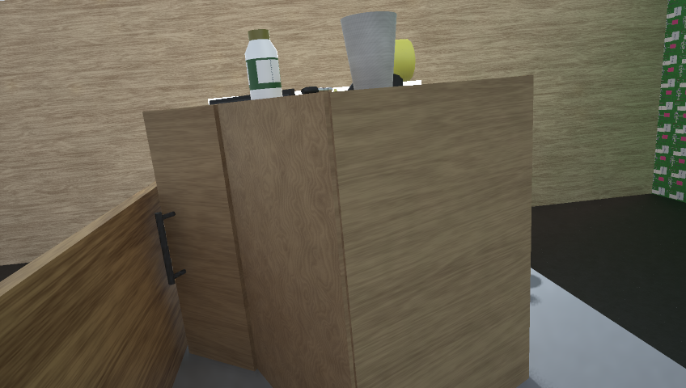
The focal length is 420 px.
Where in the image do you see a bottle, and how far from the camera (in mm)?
(262, 65), 578 mm

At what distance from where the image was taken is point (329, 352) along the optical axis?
470 mm

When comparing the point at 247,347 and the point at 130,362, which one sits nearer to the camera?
the point at 130,362

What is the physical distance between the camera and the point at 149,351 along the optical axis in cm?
61.4

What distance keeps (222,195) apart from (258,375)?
31.5 centimetres

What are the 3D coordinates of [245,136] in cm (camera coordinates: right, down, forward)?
(-12.9, -7.6, 55.0)

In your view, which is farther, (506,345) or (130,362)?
(506,345)

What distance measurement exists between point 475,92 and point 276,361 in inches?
18.71

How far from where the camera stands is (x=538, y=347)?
2.343 feet

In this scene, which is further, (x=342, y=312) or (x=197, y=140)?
(x=197, y=140)

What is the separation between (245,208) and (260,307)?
157 millimetres

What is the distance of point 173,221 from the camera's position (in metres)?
0.714

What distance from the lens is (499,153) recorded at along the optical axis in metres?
0.522

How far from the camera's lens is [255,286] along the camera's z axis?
2.111 ft

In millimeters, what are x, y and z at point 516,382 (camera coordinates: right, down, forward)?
(260, 283, 623)

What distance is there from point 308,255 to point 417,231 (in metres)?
0.124

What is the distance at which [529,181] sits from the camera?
1.863 ft

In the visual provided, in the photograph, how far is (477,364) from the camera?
56.0cm

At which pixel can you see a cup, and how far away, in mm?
(370, 48), 583 mm
